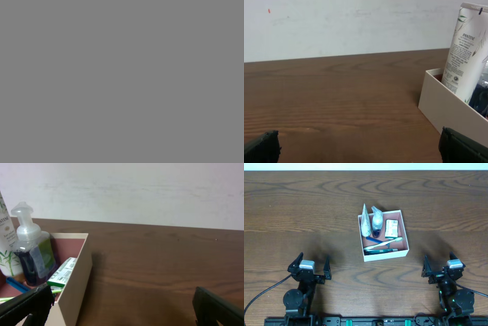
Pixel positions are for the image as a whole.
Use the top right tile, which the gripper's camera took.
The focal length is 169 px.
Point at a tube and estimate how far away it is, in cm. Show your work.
Position in the image: (469, 52)
Edges: (450, 90), (486, 5)
Size in the image = √((486 − 450)² + (90 − 5)²) = 92 px
Actual size ≈ 12.6 cm
Depth = focal length × actual size ÷ size in the image = 169 × 12.6 ÷ 92 = 23.1 cm
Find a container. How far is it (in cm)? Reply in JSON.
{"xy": [448, 109], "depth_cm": 27.1}
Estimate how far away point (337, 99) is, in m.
0.400
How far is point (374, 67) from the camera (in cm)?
53.7
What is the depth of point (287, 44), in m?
0.580
